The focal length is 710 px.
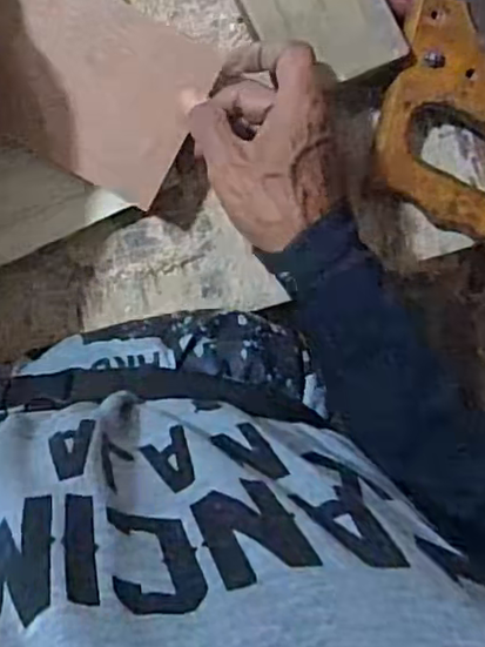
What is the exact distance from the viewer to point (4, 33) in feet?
1.229

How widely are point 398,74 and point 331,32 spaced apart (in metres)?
0.054

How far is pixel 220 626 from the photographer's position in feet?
0.728

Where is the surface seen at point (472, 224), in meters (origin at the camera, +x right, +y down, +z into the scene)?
(0.146, -0.068, 0.485)

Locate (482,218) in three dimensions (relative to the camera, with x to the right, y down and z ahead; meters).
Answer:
(0.151, -0.071, 0.482)

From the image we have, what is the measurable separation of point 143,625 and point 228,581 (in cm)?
3.0

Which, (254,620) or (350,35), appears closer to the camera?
(254,620)

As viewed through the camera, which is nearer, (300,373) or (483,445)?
(483,445)

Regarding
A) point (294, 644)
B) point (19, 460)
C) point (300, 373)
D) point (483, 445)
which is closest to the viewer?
point (294, 644)

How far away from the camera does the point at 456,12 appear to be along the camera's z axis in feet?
1.428

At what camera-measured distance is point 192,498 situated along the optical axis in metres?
0.287

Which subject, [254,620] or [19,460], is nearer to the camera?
[254,620]

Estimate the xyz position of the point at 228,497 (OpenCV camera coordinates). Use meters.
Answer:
(-0.007, 0.060, 0.281)

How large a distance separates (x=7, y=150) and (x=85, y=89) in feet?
0.195

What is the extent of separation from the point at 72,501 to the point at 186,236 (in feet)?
0.748

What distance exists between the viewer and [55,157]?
0.404 meters

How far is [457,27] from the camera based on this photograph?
1.444 feet

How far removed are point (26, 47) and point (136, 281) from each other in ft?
0.534

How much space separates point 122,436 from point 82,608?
0.135 m

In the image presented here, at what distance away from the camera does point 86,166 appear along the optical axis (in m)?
0.407

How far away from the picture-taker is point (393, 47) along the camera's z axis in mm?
423

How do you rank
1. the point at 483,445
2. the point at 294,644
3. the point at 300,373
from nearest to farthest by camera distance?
the point at 294,644 < the point at 483,445 < the point at 300,373

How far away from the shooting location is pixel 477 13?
445mm
